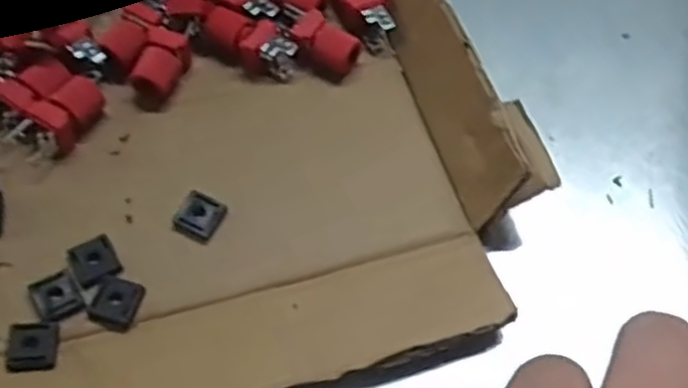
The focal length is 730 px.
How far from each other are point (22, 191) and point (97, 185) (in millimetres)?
23

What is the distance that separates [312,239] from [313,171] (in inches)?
0.98

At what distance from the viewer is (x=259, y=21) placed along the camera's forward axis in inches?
10.34

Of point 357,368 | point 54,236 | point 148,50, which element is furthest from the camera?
point 148,50

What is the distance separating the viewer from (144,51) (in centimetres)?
25.3

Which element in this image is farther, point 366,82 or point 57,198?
point 366,82

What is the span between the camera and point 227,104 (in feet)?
0.845

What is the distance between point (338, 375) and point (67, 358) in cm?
7.9

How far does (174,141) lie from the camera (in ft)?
0.823

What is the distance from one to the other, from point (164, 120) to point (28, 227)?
0.187ft

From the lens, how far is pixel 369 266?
0.229 m

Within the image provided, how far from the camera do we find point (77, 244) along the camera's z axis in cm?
22.8

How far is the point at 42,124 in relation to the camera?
0.235m

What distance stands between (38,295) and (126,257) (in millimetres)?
28

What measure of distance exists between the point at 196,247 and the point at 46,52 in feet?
0.287

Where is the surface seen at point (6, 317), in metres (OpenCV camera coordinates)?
(-0.099, 0.036, 0.213)

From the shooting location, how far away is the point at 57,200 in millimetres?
236

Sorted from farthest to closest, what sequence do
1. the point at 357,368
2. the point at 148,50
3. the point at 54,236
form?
the point at 148,50 → the point at 54,236 → the point at 357,368

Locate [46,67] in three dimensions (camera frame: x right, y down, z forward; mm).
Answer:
(-101, -43, 247)

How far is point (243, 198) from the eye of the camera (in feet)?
0.780

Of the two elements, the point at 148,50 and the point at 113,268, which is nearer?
the point at 113,268

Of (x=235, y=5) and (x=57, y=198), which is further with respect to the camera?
(x=235, y=5)

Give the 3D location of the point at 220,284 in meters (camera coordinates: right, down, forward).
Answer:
(-0.038, 0.028, 0.227)
